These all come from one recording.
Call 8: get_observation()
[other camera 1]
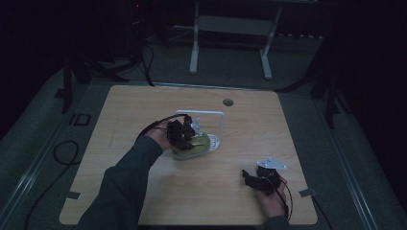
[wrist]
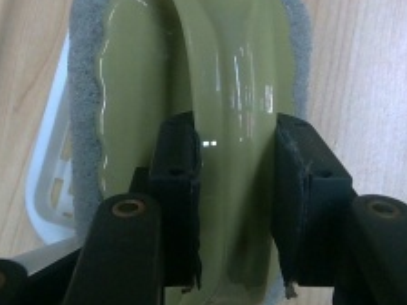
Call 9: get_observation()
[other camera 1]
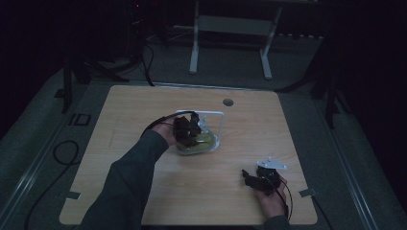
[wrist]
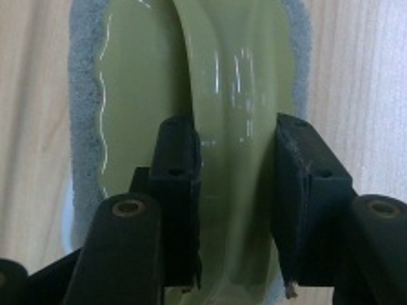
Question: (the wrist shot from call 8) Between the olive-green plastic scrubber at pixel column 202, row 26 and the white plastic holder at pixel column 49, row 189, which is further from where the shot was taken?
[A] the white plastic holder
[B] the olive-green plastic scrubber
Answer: [A]

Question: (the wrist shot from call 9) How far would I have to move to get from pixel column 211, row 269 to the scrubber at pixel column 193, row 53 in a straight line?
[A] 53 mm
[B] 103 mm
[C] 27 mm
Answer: [A]

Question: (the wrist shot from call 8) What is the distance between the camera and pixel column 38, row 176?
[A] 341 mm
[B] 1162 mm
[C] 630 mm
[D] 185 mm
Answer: [D]

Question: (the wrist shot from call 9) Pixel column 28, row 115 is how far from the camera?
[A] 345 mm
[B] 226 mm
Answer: [B]

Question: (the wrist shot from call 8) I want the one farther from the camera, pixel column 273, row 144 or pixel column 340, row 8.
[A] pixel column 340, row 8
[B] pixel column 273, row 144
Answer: [A]

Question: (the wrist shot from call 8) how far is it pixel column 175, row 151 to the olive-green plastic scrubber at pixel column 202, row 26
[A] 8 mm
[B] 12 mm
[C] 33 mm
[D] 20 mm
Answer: [C]

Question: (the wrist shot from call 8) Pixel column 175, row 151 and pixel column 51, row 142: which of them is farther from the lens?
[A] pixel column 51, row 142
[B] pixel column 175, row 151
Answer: [A]

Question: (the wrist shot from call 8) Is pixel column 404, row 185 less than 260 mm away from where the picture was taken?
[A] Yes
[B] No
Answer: [A]

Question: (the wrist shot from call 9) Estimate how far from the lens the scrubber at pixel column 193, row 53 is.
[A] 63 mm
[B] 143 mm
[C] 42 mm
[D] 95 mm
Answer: [D]

